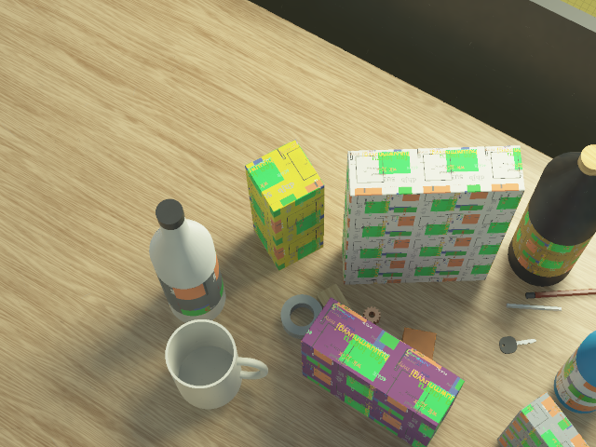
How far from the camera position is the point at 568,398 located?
4.498 ft

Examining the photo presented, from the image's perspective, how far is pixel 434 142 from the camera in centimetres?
154.7

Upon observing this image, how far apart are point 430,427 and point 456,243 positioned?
22.8 centimetres

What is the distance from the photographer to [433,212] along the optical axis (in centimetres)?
124.2

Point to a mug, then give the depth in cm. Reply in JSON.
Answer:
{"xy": [207, 363], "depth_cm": 142.9}

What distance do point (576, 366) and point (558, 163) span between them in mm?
241

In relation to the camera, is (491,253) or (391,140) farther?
(391,140)

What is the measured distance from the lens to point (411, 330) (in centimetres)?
140.3

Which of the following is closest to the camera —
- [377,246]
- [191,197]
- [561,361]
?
[377,246]

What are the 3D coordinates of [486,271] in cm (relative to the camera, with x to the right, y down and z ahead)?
(24.6, 6.3, 143.6)

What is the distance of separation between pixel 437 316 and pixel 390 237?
0.190 m

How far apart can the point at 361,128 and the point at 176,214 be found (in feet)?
1.475

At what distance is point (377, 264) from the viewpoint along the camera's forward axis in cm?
140.1

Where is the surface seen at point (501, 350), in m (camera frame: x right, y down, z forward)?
(0.265, 0.165, 1.431)

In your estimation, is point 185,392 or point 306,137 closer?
point 185,392

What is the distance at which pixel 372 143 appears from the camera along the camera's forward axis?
154.7 cm

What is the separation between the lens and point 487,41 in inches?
60.51

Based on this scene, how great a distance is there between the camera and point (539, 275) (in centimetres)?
142.8
